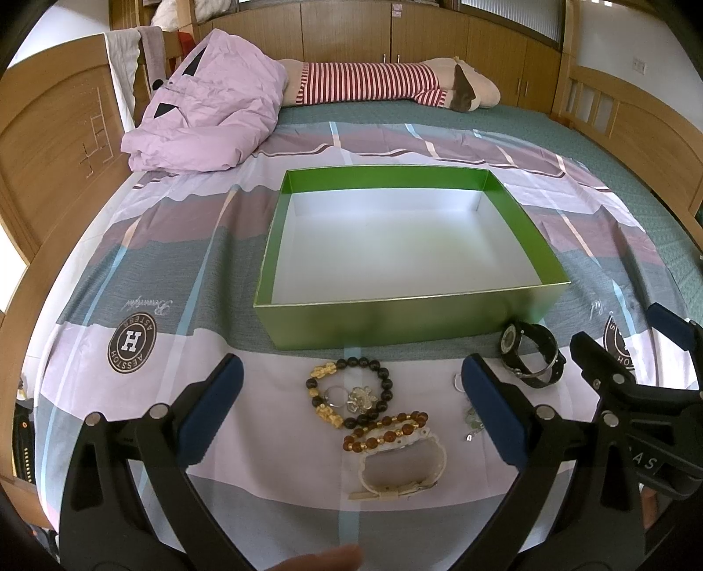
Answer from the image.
### Let me know the depth of the point at (x=292, y=74). In cm, please.
Around 71.5 cm.

### nearer the camera? the point at (x=396, y=77) or the point at (x=231, y=181)
The point at (x=231, y=181).

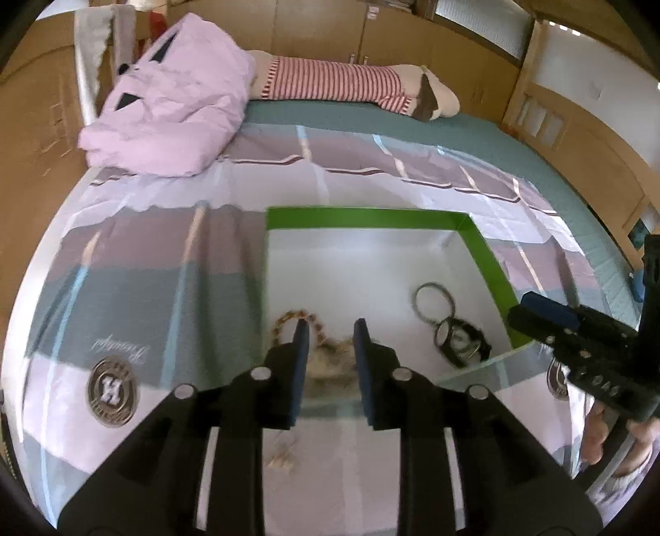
### Let me know the depth of the point at (x=259, y=123). In cm, please.
Around 58.2 cm.

### nearer the camera? the point at (x=120, y=281) or the point at (x=514, y=107)
The point at (x=120, y=281).

